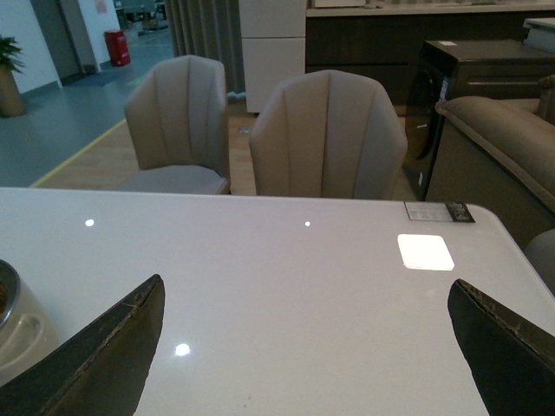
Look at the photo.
which nearer pixel [488, 324] or the pot at [17, 333] = pixel [488, 324]
pixel [270, 334] z distance from camera (millimetres) = 506
farthest of pixel [275, 325] and pixel [518, 329] = pixel [275, 325]
depth order pixel [493, 353] vs pixel [318, 308] - farther = pixel [318, 308]
